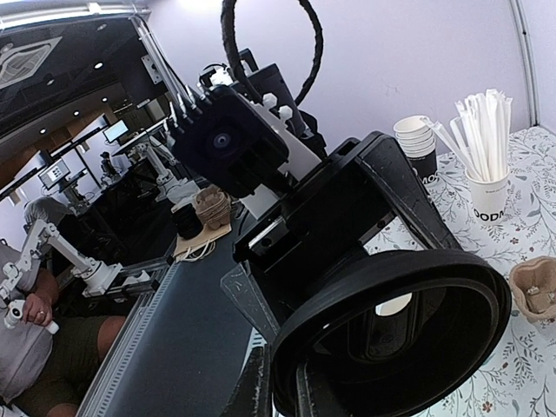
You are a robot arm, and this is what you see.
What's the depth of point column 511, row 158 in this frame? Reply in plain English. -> Relative to the camera, point column 511, row 158 sits at a depth of 58.4 centimeters.
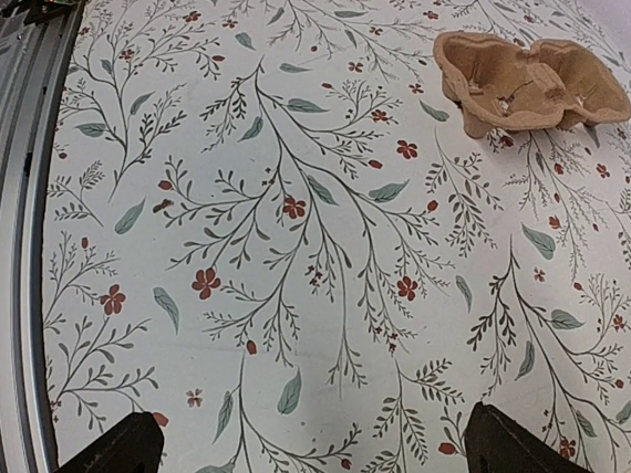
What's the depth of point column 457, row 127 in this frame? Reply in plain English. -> Relative to the camera, point column 457, row 127 sits at a depth of 28.0 centimeters.
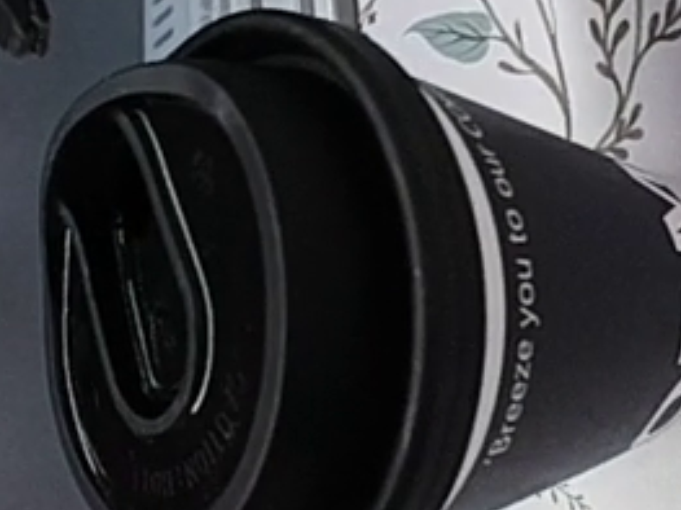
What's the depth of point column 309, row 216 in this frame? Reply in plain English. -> Relative to the camera, point column 309, row 216 sits at a depth of 9.8 centimeters.
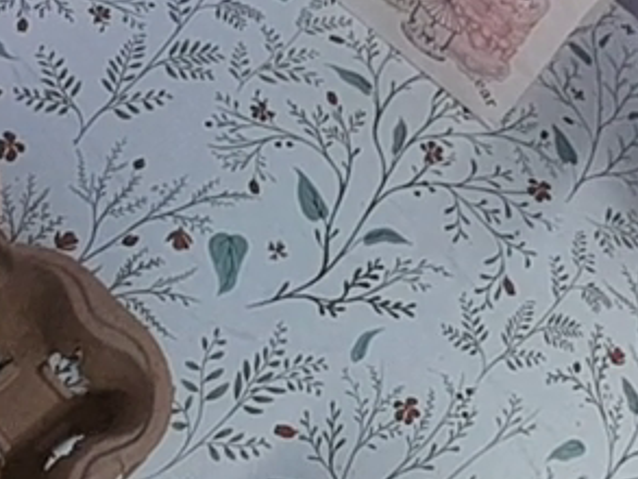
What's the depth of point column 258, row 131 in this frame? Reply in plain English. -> Relative to the camera, point column 258, row 131 sits at a depth of 40.7 centimeters.
